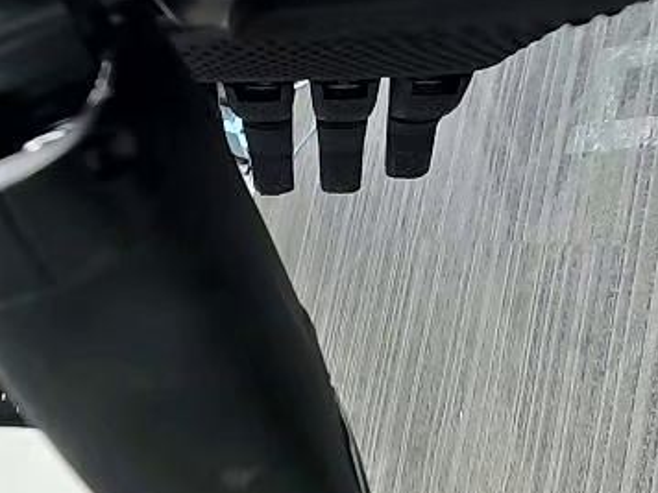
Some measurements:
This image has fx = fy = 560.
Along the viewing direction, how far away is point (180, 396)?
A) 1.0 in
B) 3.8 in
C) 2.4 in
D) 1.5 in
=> C
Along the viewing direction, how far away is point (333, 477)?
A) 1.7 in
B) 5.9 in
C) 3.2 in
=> C
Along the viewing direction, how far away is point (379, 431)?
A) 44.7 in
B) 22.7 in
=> A
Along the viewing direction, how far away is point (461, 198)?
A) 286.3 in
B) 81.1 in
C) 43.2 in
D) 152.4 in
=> C
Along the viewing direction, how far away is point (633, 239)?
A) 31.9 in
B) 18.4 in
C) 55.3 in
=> A
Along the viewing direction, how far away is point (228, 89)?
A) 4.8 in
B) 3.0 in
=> A
